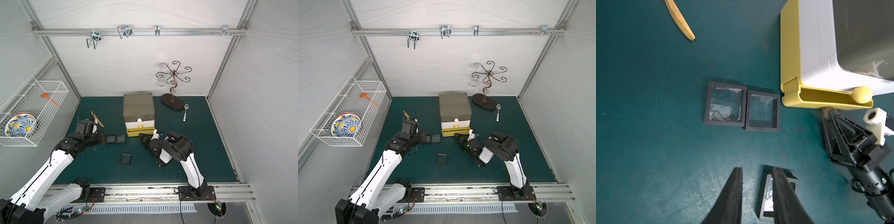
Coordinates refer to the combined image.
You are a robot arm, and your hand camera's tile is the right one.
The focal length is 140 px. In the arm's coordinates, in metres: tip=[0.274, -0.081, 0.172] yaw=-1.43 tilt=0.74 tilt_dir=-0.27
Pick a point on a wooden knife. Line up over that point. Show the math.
Wooden knife: at (672, 12)
Where the gripper would land: (727, 147)
Gap right in the picture ≈ -0.107 m
Gap up in the picture ≈ 0.221 m
Picture right, in the arm's axes = (cos(yaw), sin(yaw)) = (cos(-1.43), sin(-1.43)) = (0.140, -0.990)
Picture up, in the arm's axes = (-sin(yaw), cos(yaw)) = (0.990, 0.140)
Move = gap right × picture right + gap up × picture up = -0.107 × (0.140, -0.990) + 0.221 × (0.990, 0.140) = (0.204, 0.137) m
New position = tip + move = (0.274, -0.081) + (0.204, 0.137) = (0.478, 0.056) m
Length of the move = √(0.204² + 0.137²) = 0.246 m
Lined up to begin with (within 0.02 m)? 0.246 ≥ 0.02, so no
